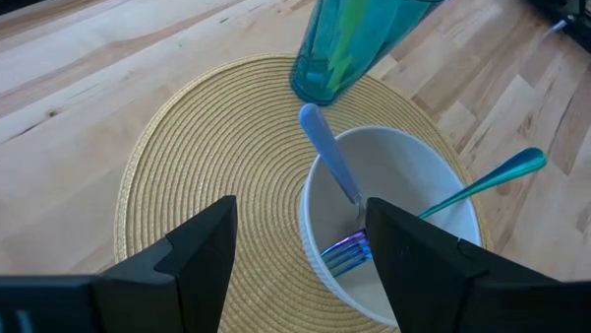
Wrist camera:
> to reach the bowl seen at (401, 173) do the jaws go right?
yep
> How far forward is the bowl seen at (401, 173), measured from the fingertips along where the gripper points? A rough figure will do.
~0.20 meters
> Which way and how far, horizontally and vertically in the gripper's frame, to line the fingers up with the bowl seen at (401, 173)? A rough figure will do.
0.12 meters to the right; 0.07 meters down
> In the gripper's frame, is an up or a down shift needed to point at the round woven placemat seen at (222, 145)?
down
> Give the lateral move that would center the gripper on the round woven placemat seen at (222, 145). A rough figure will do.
0.07 meters to the left
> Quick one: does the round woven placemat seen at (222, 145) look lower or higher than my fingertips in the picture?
higher
